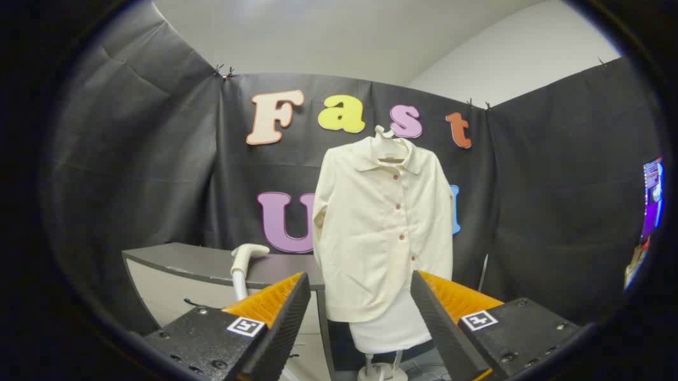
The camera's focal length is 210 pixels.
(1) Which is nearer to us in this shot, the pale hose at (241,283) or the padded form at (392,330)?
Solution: The pale hose.
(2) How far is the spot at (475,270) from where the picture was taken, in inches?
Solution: Approximately 37.5 in.
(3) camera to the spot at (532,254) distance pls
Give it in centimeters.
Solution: Approximately 70.7 cm.
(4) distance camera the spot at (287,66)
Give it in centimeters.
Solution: Approximately 203.9 cm.
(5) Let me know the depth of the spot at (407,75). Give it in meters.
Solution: Approximately 2.329 m.
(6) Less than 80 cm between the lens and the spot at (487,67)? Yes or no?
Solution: No.
